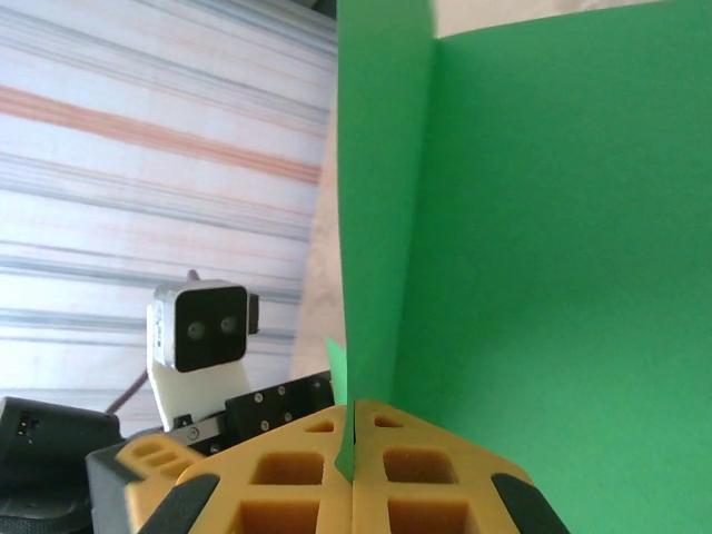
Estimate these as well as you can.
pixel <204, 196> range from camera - 0.708 meters
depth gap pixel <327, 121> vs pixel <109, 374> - 0.104 meters
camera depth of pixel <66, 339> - 0.646 meters
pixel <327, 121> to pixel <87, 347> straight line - 0.536 meters
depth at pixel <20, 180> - 0.602 meters
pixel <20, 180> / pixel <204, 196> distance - 0.244 meters
